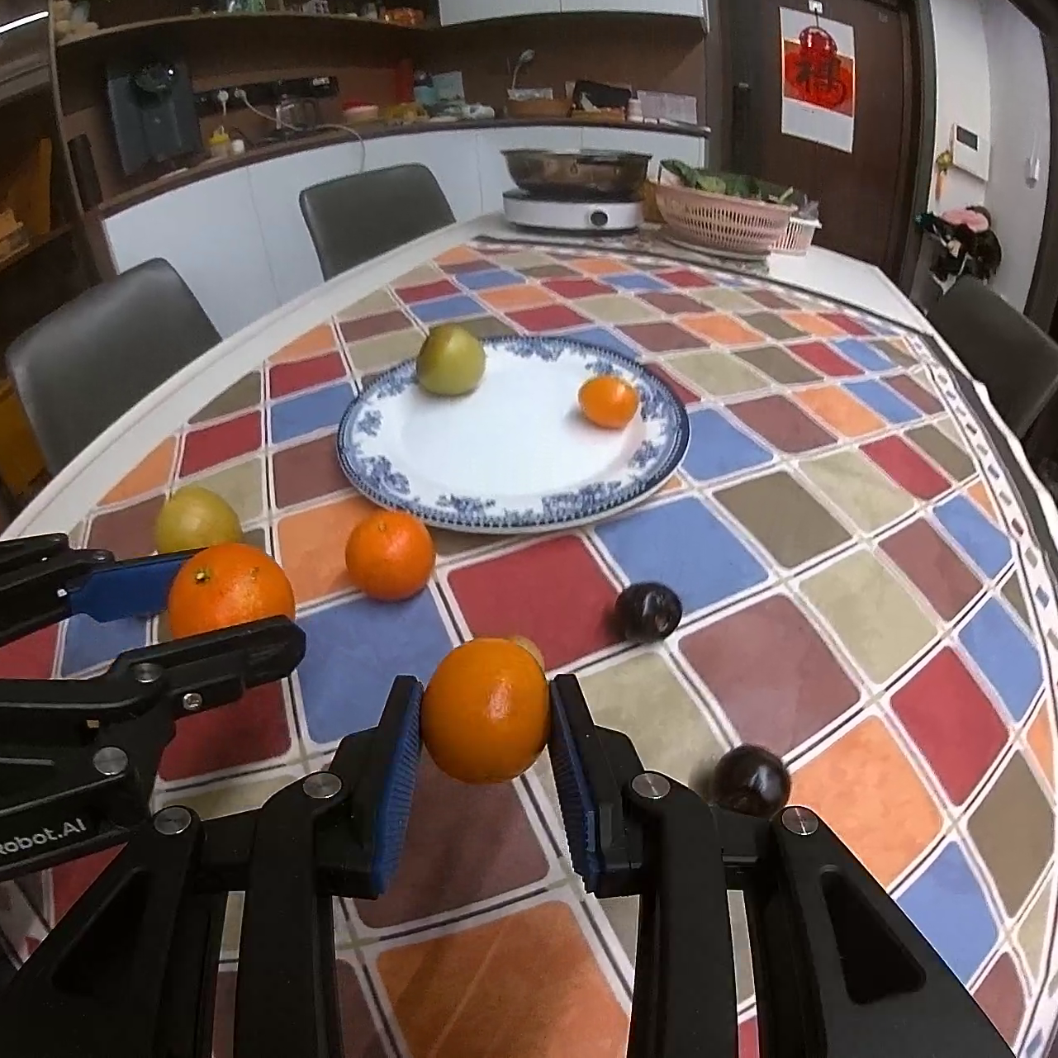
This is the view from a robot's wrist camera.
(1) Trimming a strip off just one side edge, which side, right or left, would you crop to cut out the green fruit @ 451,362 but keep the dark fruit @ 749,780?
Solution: Left
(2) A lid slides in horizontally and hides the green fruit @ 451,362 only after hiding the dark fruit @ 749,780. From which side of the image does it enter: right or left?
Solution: Right
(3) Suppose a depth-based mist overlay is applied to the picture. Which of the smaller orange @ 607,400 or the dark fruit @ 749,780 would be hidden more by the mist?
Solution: The smaller orange
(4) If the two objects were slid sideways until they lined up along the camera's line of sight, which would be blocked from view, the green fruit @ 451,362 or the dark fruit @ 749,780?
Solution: The green fruit
